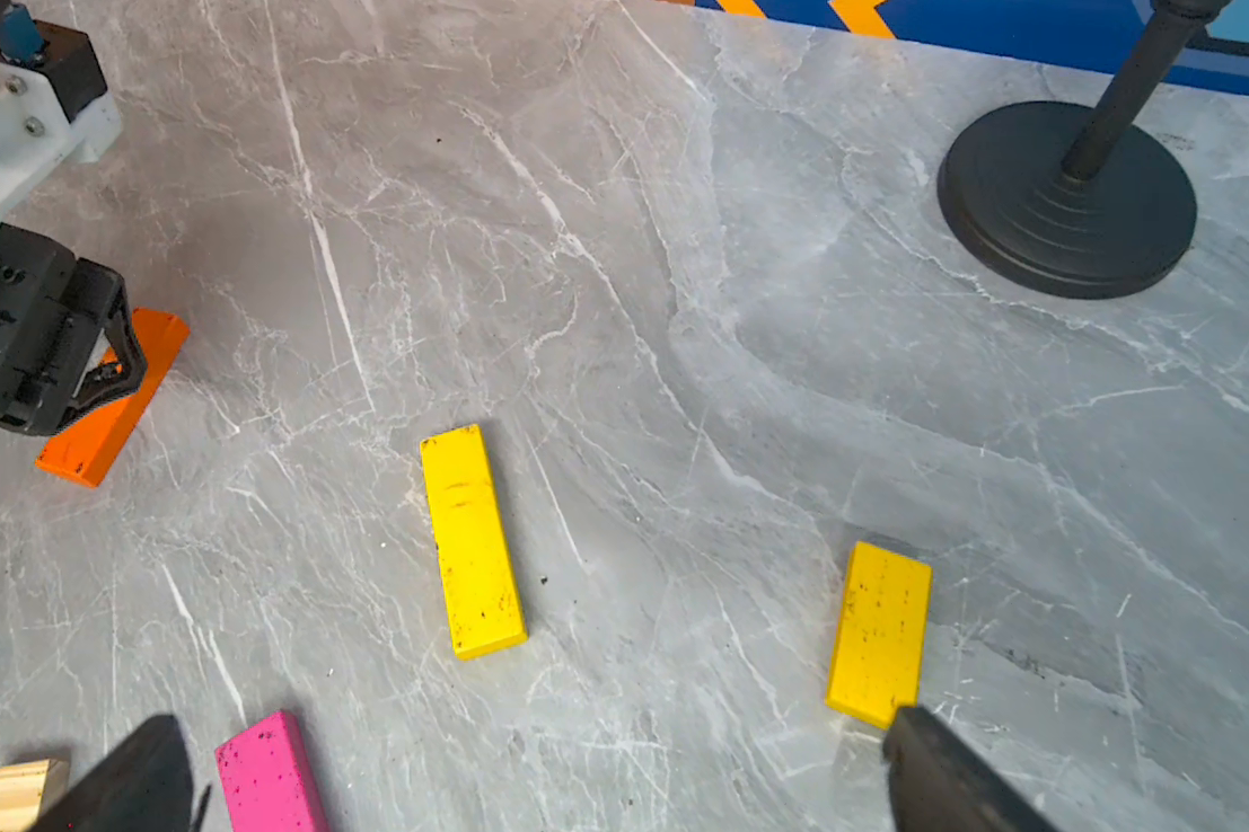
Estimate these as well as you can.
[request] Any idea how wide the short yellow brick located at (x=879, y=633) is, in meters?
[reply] 0.032 meters
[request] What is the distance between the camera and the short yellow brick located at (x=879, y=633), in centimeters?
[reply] 29.1 centimeters
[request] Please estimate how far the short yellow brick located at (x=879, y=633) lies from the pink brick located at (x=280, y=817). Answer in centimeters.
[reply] 23.4 centimeters
